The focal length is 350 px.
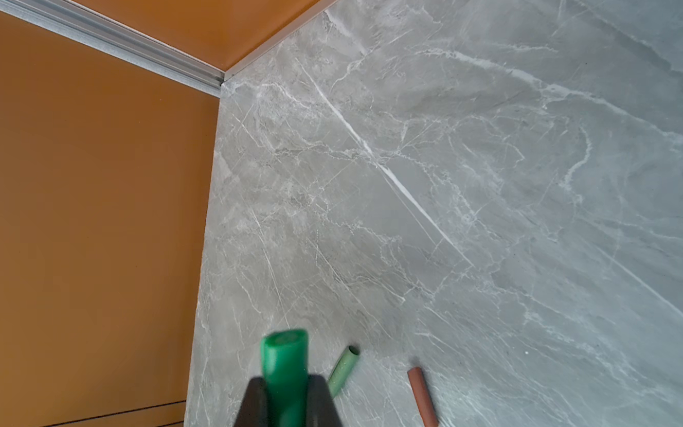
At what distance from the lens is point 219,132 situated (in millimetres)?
650

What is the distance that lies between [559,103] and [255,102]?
435 mm

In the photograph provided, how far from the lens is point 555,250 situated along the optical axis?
265 mm

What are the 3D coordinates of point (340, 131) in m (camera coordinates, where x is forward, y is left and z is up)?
(0.420, 0.004, 0.094)

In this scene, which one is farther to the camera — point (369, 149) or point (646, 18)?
point (369, 149)

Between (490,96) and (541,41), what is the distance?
1.90 inches

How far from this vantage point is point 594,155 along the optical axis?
258mm

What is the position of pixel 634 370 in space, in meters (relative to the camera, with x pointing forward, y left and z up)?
(0.233, -0.166, -0.084)

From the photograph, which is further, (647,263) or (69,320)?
(69,320)

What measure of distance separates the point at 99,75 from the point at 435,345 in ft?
2.172

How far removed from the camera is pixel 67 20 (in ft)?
1.665

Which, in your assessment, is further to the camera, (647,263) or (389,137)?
(389,137)

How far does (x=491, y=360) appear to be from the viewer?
0.925 ft

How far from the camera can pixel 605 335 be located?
0.799 feet

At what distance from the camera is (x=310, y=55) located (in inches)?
19.02

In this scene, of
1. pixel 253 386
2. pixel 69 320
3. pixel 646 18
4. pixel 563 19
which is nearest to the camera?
pixel 253 386

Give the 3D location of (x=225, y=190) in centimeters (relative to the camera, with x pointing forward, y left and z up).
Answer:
(60.0, 21.3, 3.9)

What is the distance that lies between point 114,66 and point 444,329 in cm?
66.8

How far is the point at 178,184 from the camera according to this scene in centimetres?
65.6

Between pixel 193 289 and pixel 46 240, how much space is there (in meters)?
0.269

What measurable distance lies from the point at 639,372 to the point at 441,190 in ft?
0.535

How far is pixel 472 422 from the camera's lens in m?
0.286

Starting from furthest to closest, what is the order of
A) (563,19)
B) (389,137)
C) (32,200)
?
(32,200) → (389,137) → (563,19)
